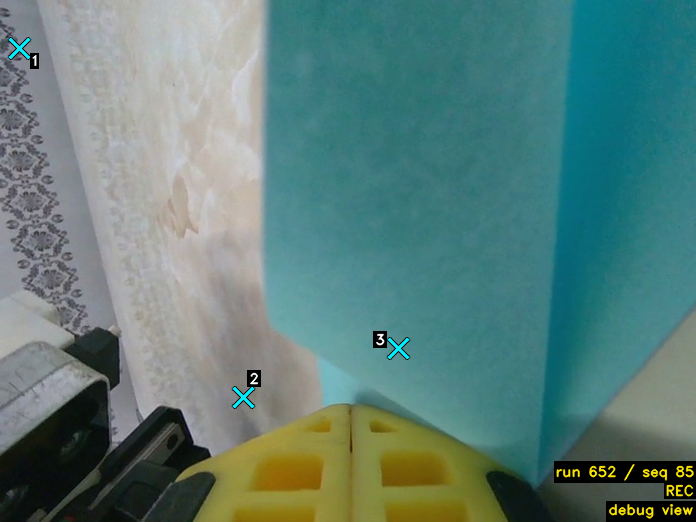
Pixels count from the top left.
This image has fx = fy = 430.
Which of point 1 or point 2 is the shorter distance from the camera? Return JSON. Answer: {"answer": "point 2"}
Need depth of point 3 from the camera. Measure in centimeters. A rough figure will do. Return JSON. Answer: {"answer_cm": 8}
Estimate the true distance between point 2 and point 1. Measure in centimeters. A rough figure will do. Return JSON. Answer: {"answer_cm": 71}
